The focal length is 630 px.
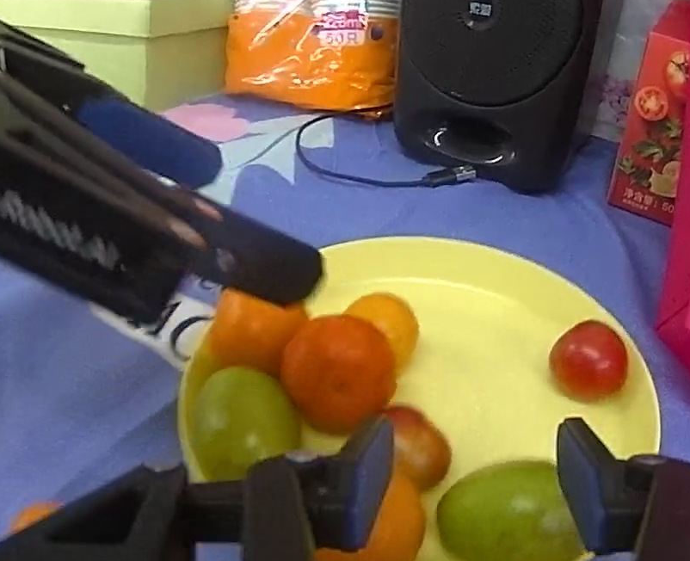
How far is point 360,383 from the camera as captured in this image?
218mm

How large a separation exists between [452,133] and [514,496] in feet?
0.91

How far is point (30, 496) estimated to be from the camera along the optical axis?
8.30 inches

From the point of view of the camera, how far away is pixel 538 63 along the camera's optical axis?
13.35 inches

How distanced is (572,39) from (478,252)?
13.8 centimetres

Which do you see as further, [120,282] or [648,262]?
[648,262]

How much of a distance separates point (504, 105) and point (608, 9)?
92 mm

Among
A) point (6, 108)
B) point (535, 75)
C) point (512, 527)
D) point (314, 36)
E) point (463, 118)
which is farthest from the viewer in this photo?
point (314, 36)

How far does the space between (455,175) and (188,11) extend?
0.26m

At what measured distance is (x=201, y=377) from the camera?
0.25m

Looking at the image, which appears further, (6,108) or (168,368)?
(168,368)

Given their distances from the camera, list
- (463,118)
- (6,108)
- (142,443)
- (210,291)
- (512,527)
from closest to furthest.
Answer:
(6,108) < (512,527) < (142,443) < (210,291) < (463,118)

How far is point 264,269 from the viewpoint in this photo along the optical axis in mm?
175

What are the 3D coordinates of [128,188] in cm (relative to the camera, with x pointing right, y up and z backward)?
(-4.6, 1.9, -12.9)

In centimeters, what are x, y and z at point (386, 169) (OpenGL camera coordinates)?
(2.6, 7.2, -41.0)

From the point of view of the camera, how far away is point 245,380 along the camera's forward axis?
219mm

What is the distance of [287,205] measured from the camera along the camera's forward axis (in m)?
0.37

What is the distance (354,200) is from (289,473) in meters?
0.30

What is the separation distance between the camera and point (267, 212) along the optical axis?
367 millimetres

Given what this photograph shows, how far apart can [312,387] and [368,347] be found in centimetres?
2.4

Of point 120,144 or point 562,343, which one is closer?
point 120,144

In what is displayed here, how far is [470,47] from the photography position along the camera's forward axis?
359 millimetres

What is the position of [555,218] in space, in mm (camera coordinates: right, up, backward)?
(123, 37, -359)
